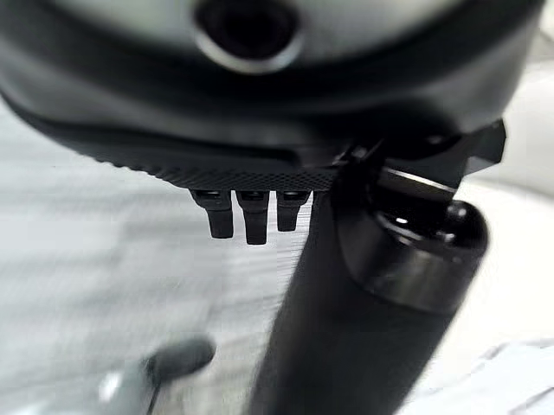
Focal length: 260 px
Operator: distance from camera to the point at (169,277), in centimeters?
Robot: 58.2 cm.
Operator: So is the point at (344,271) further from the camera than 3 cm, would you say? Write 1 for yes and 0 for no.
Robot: 1
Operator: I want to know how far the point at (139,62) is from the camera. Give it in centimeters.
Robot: It's roughly 4.3 cm from the lens.
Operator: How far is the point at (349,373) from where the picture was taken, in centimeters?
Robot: I'd say 7.8 cm.
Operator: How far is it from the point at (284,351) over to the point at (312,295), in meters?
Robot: Approximately 0.028 m.
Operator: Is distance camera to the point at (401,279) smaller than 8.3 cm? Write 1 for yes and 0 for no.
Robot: 1
